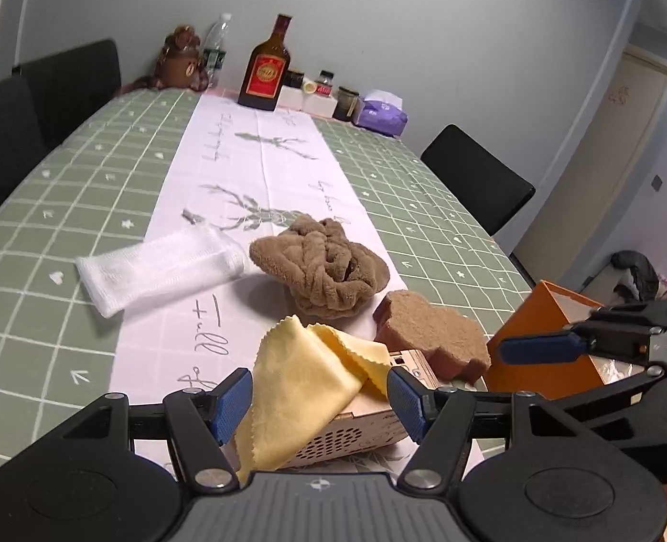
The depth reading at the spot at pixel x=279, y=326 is 18.4 cm.
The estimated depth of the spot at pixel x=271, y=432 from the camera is 15.6 cm.
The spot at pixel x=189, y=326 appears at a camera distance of 26.8 cm.
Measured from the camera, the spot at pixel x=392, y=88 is 102.0 cm away.
